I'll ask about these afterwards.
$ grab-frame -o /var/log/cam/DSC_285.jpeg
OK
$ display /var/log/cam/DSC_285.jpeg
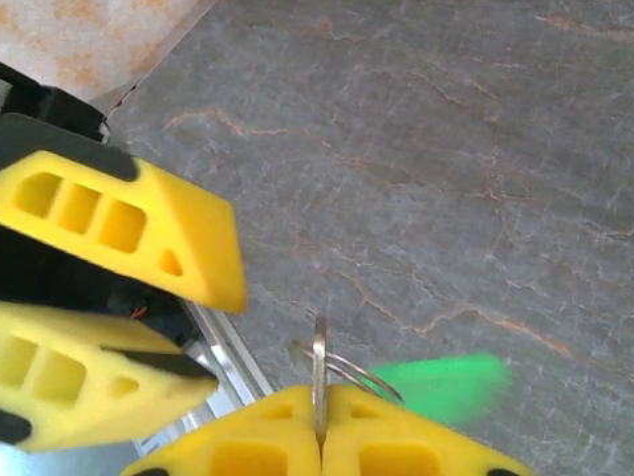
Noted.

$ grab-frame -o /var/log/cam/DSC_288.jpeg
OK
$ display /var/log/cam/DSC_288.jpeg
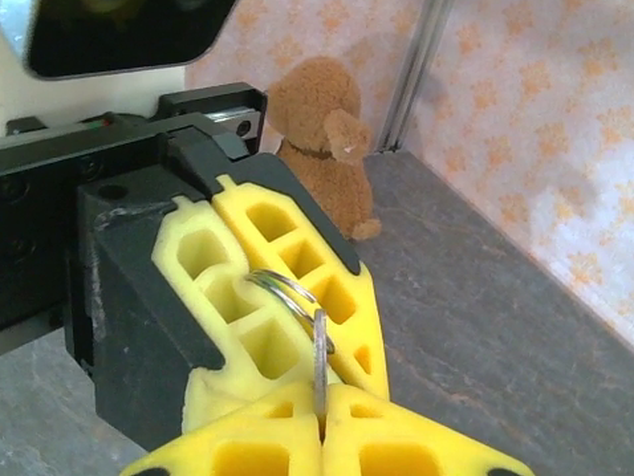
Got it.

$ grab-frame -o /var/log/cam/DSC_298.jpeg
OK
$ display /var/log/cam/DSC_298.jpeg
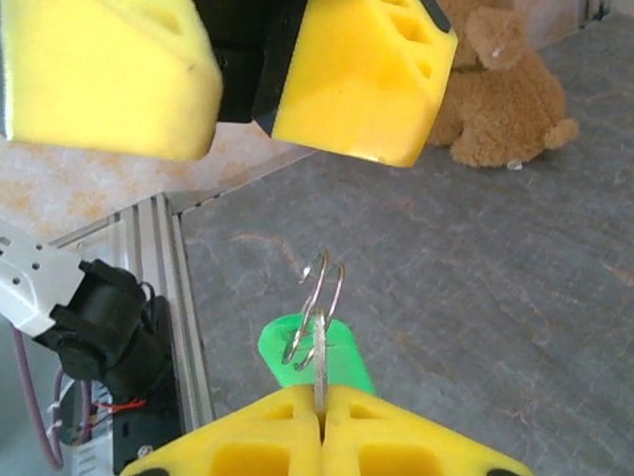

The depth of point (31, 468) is 0.52 meters.
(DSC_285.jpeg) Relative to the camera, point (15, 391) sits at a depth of 0.12 meters.
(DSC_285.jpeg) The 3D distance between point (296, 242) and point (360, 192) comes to 0.08 meters.
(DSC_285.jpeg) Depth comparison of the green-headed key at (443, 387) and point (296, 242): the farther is point (296, 242).
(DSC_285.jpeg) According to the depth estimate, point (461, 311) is 0.40 meters from the camera.
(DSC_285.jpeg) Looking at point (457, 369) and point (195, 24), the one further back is point (195, 24).
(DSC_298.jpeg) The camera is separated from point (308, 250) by 0.61 meters.
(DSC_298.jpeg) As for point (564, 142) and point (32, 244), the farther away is point (564, 142).
